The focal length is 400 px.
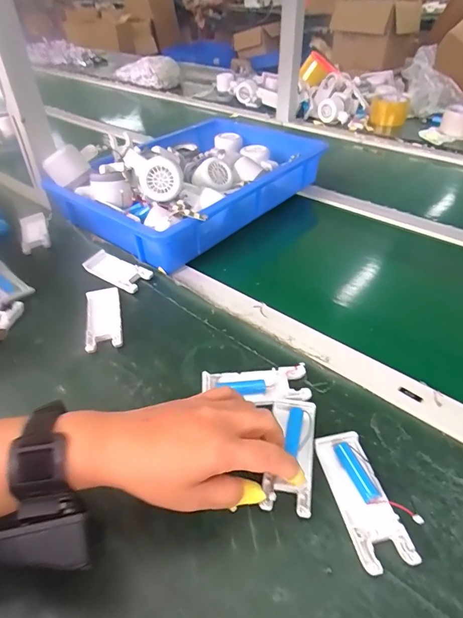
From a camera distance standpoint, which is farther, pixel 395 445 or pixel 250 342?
pixel 250 342

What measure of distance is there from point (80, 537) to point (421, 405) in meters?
0.318

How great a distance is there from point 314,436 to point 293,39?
963 mm

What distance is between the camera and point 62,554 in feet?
0.796

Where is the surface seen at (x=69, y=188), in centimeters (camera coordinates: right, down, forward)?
(-24.2, -18.1, 59.3)

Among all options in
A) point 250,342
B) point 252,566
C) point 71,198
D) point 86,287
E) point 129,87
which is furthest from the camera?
point 129,87

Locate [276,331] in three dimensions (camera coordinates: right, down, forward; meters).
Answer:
(0.053, 0.026, 0.469)

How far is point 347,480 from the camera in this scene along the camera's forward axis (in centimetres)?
33.1

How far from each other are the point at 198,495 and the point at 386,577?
150 millimetres

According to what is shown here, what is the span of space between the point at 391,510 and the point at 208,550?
146 mm

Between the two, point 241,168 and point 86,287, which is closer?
point 86,287

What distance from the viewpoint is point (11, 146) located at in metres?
0.927

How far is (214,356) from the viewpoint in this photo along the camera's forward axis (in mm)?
445

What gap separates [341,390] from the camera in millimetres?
409

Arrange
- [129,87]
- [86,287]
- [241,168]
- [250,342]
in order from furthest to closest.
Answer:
[129,87] > [241,168] > [86,287] > [250,342]

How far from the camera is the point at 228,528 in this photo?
31.2 cm

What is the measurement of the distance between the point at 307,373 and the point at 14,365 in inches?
12.68

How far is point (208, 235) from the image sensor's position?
22.51 inches

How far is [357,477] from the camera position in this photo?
33.0cm

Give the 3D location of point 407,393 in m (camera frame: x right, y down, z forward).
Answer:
(0.177, 0.085, 0.399)

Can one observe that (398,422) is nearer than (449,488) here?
No

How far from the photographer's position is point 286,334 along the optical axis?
46.4 centimetres

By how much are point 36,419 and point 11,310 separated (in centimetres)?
26.1
